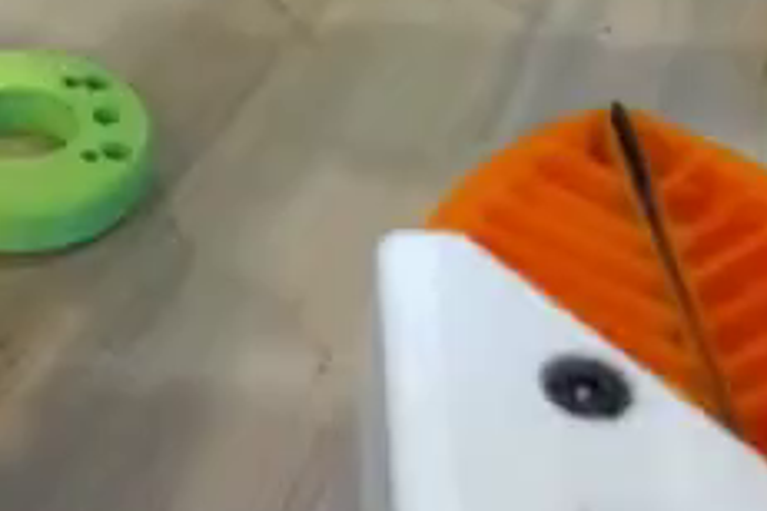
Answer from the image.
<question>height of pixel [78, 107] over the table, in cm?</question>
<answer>2.1 cm</answer>
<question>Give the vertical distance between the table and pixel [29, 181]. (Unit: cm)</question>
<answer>2.0 cm</answer>
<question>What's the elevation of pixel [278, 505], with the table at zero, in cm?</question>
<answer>0.0 cm</answer>
